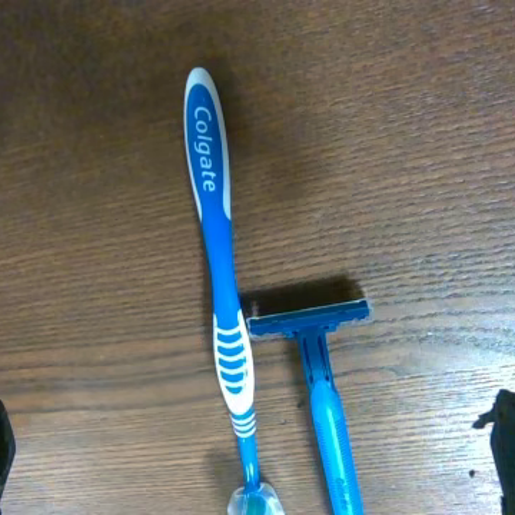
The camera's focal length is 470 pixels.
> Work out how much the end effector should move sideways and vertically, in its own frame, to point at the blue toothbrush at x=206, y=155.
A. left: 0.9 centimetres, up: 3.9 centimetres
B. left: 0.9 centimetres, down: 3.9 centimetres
A. left: 0.9 centimetres, up: 3.9 centimetres
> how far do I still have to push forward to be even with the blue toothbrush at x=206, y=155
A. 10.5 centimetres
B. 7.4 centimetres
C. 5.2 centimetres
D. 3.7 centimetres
B. 7.4 centimetres
